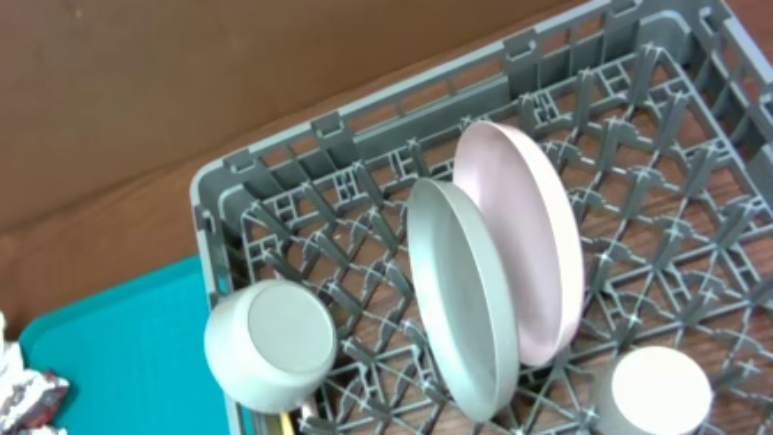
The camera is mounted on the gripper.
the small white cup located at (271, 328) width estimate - 11cm.
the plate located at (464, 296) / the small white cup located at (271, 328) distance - 16cm.
